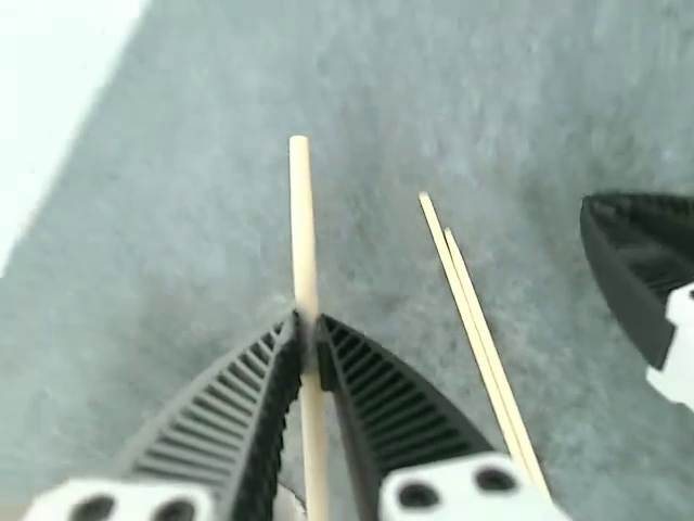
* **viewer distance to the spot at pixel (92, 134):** 295 millimetres
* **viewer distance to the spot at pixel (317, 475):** 138 millimetres
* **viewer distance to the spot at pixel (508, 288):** 225 millimetres
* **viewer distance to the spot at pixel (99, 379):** 247 millimetres
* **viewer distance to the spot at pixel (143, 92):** 293 millimetres
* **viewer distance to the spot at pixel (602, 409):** 207 millimetres
